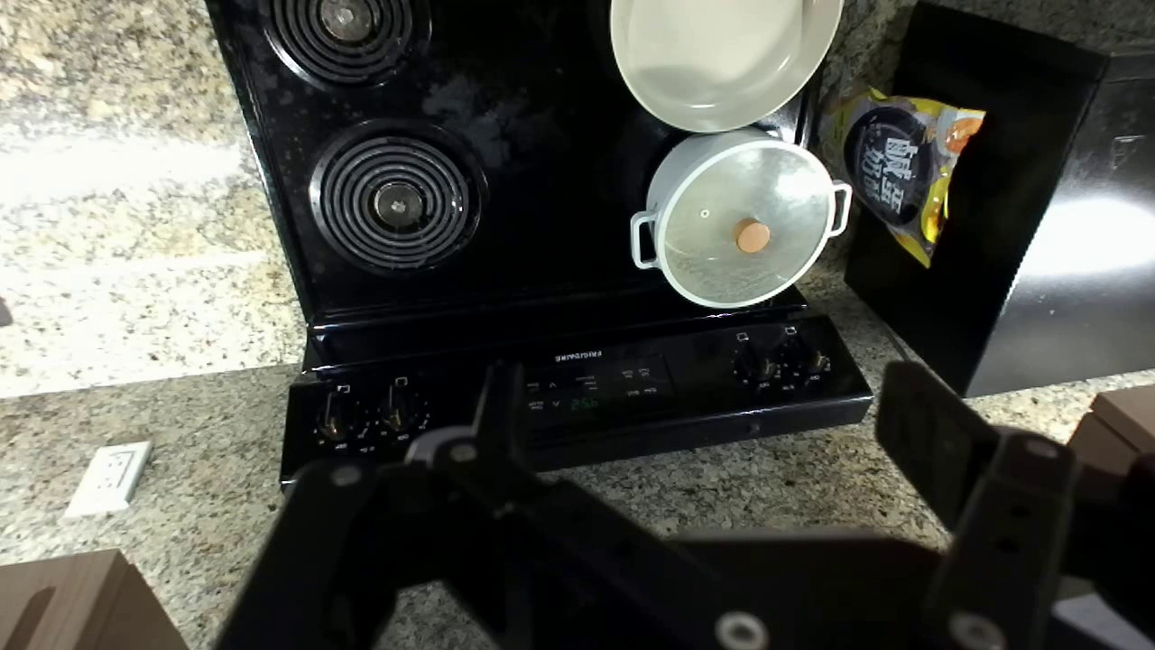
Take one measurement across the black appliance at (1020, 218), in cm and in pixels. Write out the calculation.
Actual span: about 45.4 cm
Edge pixels: (984, 394), (1058, 39)
Apparent span = sqrt((1058 - 984)^2 + (394 - 39)^2) = 363 px
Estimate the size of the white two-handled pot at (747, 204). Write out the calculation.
Actual span: about 22.6 cm
Edge pixels: (688, 298), (786, 143)
Apparent span = sqrt((786 - 688)^2 + (298 - 143)^2) = 183 px
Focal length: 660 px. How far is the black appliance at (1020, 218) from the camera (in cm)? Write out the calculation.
Depth = focal length * actual span / apparent span = 660 * 45.4 / 363 = 82.5 cm
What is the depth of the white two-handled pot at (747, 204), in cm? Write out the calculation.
Depth = focal length * actual span / apparent span = 660 * 22.6 / 183 = 81.5 cm
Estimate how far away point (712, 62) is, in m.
0.823
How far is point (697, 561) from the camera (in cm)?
8.7
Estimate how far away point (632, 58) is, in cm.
78.1
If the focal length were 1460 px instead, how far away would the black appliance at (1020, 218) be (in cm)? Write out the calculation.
Depth = focal length * actual span / apparent span = 1460 * 45.4 / 363 = 182.6 cm
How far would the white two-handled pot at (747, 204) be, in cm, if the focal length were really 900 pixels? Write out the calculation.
Depth = focal length * actual span / apparent span = 900 * 22.6 / 183 = 111.1 cm
